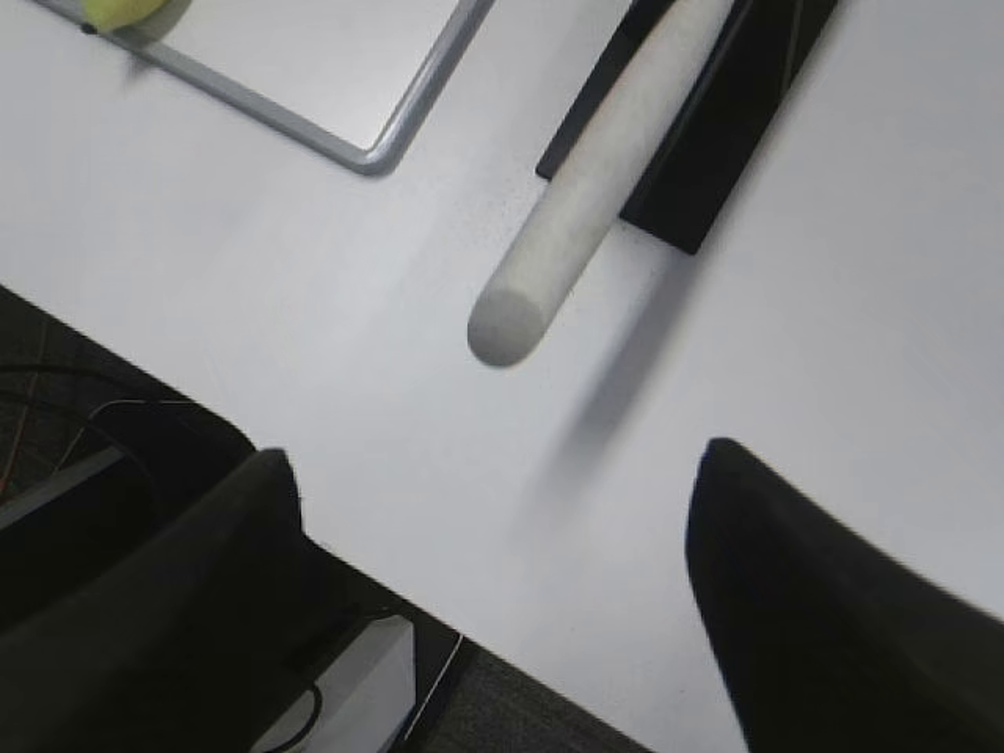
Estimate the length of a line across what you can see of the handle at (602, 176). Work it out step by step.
Actual span ≈ 1.8 cm
Edges: (568, 156), (630, 194)
Span in pixels = √((630 - 568)² + (194 - 156)²) = 73 px
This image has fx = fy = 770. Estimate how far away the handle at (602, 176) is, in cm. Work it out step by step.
Depth = focal length × actual span / span in pixels = 770 × 1.8 / 73 = 19.0 cm
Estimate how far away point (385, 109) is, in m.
0.337
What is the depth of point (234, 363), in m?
0.331
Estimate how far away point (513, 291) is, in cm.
18.3
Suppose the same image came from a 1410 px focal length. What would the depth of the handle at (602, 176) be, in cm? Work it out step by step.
Depth = focal length × actual span / span in pixels = 1410 × 1.8 / 73 = 34.8 cm
